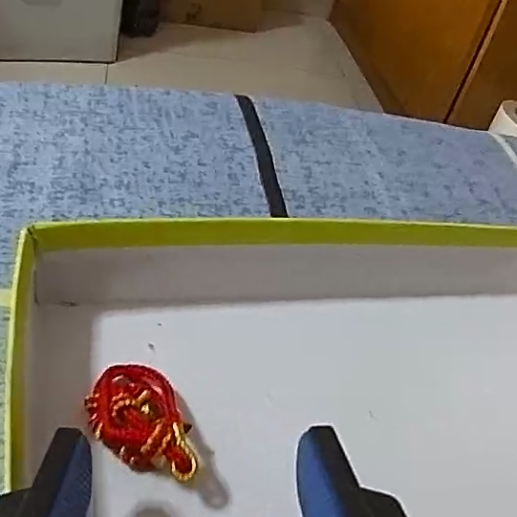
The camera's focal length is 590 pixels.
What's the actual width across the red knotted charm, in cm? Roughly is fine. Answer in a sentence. The breadth of the red knotted charm is about 2 centimeters.
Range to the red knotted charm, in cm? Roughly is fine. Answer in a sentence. The picture puts the red knotted charm at a depth of 15 centimeters.
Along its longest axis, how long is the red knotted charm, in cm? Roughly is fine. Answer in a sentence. The physical length of the red knotted charm comes to roughly 4 centimeters.
